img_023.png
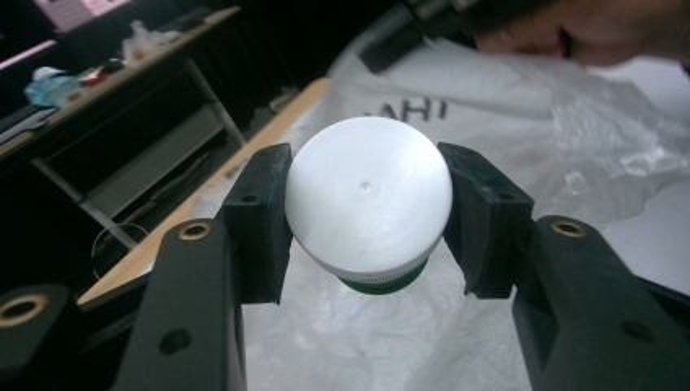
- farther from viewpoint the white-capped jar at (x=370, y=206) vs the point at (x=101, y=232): The point at (x=101, y=232)
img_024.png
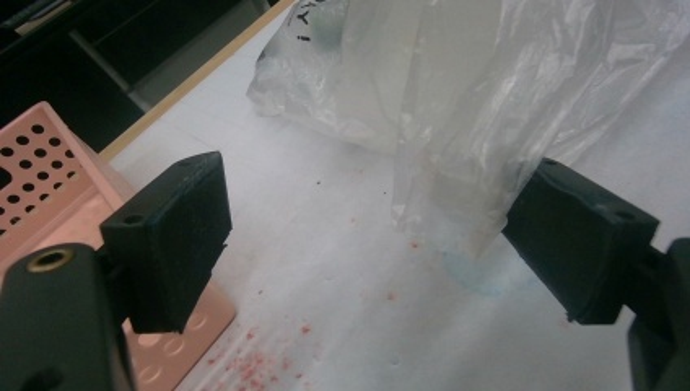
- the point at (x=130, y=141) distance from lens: 43.4 centimetres
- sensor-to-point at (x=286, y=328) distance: 17.7 centimetres
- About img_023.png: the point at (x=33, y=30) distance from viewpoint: 124.9 centimetres
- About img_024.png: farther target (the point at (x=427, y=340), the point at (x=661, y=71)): The point at (x=661, y=71)
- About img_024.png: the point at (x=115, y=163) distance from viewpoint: 37.6 centimetres
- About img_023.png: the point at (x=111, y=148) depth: 152.6 centimetres
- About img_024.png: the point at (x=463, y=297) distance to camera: 15.5 centimetres
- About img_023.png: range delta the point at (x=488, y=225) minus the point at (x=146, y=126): -155.8 centimetres
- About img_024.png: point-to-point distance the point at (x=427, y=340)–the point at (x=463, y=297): 2.4 centimetres
